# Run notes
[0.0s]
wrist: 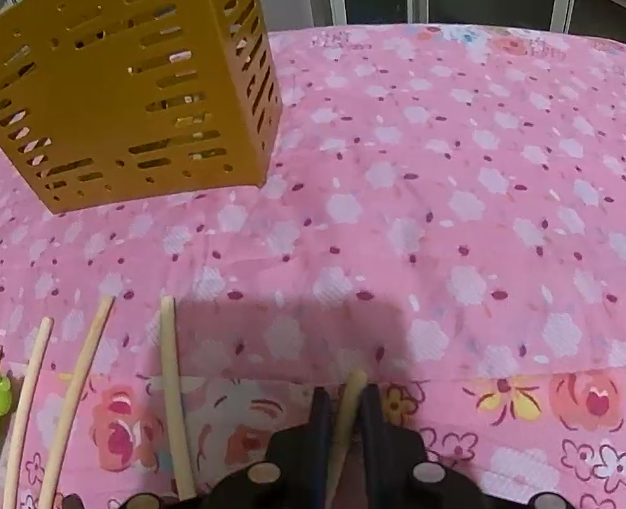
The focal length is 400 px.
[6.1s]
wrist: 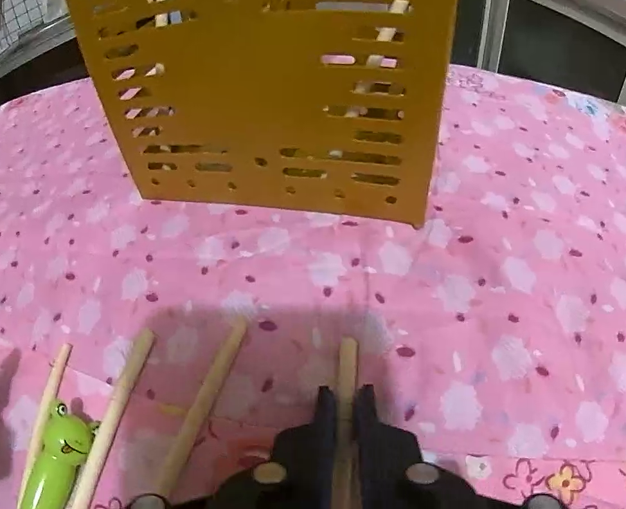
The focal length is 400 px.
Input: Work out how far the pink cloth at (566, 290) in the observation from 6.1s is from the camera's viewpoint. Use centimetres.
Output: approx. 14.2 centimeters
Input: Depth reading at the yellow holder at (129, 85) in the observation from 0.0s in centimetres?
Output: approx. 14.9 centimeters
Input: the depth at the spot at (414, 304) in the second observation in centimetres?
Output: approx. 14.5 centimeters
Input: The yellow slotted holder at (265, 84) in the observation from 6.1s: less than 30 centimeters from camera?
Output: yes
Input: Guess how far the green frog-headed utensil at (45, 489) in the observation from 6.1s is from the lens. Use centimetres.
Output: approx. 9.5 centimeters
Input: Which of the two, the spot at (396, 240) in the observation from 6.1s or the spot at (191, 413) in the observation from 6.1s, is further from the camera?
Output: the spot at (396, 240) in the observation from 6.1s
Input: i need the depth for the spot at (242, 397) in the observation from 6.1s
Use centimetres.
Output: approx. 12.6 centimeters
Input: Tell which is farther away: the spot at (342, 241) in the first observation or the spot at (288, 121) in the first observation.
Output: the spot at (288, 121) in the first observation
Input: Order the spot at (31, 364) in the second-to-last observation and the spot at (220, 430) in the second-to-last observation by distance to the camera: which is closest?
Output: the spot at (220, 430) in the second-to-last observation
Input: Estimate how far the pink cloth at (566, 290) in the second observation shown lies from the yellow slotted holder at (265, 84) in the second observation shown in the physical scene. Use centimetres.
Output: approx. 14.8 centimeters
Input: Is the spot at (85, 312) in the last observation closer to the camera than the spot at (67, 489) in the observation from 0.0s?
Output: no
